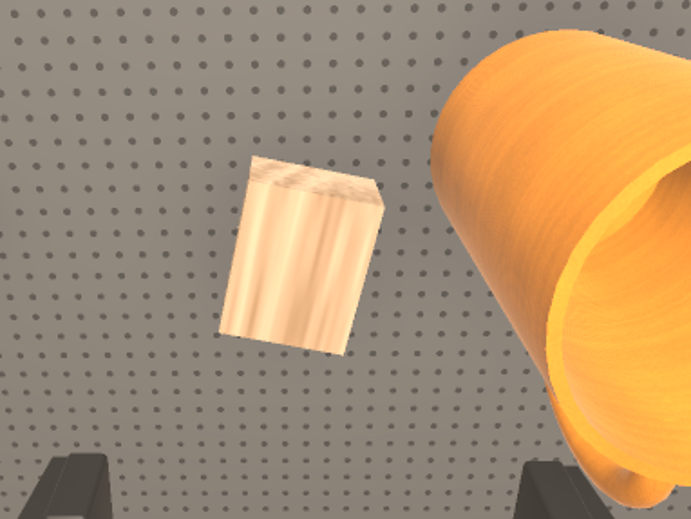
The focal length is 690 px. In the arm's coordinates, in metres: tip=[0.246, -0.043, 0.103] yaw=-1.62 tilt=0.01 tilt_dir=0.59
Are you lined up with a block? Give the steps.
Block: at (301, 255)
Going straight down, the gripper lands at: (302, 296)
Offset right in the picture: about -0.001 m
Offset up in the picture: about 0.015 m
Picture right, in the arm's axes = (cos(yaw), sin(yaw)) = (cos(-1.62), sin(-1.62)) = (-0.049, -0.999)
Picture up, in the arm's axes = (-sin(yaw), cos(yaw)) = (0.999, -0.049)
Move = offset right * picture right + offset up * picture up = -0.001 * (-0.049, -0.999) + 0.015 * (0.999, -0.049) = (0.015, 0.000) m
Goal = tip + move = (0.246, -0.043) + (0.015, 0.000) = (0.261, -0.043) m
Distance to move = sqrt(0.015^2 + 0.000^2) = 0.015 m
Lined up (within 0.02 m)? 0.015 < 0.02, so yes
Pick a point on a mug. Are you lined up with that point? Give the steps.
Mug: at (682, 275)
Going straight down, the gripper lands at: (302, 296)
Offset right in the picture: about 0.111 m
Offset up in the picture: about 0.017 m
Picture right, in the arm's axes = (cos(yaw), sin(yaw)) = (cos(-1.62), sin(-1.62)) = (-0.049, -0.999)
Picture up, in the arm's axes = (-sin(yaw), cos(yaw)) = (0.999, -0.049)
Move = offset right * picture right + offset up * picture up = 0.111 * (-0.049, -0.999) + 0.017 * (0.999, -0.049) = (0.012, -0.112) m
Goal = tip + move = (0.246, -0.043) + (0.012, -0.112) = (0.258, -0.155) m
Distance to move = sqrt(0.012^2 + (-0.112)^2) = 0.113 m
Lined up (within 0.02 m)? 0.113 >= 0.02, so no
